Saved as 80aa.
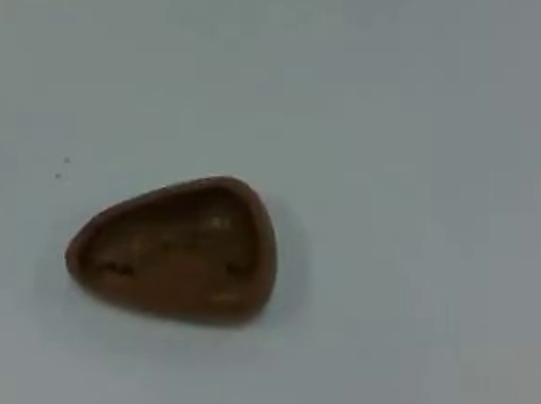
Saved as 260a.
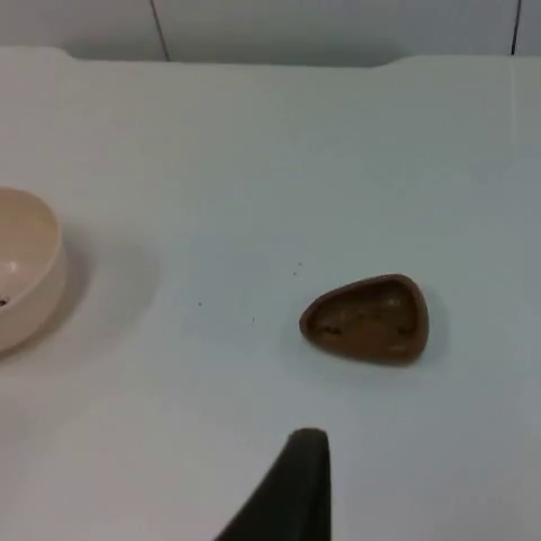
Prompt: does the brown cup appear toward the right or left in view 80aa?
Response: left

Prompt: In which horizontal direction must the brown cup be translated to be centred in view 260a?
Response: left

